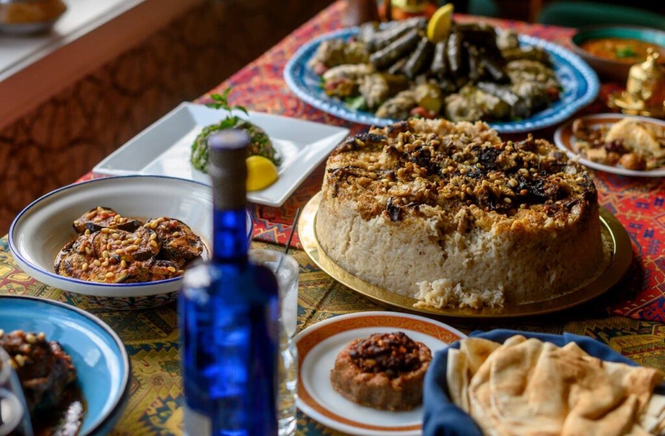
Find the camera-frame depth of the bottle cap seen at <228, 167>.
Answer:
approx. 791 mm
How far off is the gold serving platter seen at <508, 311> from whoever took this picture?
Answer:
approx. 1054 mm
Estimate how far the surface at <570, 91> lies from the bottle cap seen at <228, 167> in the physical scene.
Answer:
approx. 941 mm
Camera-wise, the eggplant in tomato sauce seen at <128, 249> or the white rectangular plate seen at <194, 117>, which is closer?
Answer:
the eggplant in tomato sauce
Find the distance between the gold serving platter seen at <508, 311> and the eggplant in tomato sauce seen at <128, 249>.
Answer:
approx. 380 mm
